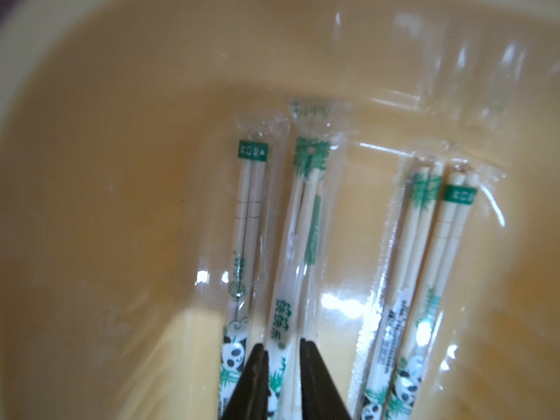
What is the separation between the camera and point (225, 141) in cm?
9.2

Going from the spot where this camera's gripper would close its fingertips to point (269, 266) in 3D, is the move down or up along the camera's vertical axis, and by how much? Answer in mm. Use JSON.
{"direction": "up", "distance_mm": 28}

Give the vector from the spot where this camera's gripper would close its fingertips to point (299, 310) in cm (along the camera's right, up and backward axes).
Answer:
(0.6, 0.8, -1.3)

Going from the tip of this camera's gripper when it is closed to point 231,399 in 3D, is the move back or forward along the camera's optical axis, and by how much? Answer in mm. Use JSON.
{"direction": "back", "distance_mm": 32}

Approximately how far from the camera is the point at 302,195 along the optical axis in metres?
0.094

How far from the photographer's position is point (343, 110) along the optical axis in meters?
0.087

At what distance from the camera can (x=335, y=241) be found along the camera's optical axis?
0.101m

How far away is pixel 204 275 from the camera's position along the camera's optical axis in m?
0.106

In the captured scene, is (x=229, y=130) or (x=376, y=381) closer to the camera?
(x=229, y=130)

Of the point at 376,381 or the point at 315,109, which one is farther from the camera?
the point at 376,381

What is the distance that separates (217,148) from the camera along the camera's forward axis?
0.305 ft

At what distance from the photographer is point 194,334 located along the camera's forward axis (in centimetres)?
11.4

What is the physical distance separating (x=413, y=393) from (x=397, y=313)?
42 millimetres

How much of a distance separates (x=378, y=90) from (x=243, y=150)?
0.178 ft

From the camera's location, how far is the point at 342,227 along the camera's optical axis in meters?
0.099

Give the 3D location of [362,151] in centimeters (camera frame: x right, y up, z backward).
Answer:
(3.2, 2.1, -9.2)

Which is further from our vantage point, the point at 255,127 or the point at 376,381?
the point at 376,381

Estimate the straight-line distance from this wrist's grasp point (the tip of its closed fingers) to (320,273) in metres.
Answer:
0.031

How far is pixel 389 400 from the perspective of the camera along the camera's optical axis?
0.115 meters

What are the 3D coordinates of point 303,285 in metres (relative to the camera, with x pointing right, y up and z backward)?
(0.011, -0.032, -0.105)

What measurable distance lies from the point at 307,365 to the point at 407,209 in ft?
0.223

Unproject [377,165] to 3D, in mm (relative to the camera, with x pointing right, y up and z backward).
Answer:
(39, 17, -93)

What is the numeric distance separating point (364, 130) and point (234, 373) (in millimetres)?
114

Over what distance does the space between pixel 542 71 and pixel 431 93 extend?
0.036m

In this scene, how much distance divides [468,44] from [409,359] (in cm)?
12.3
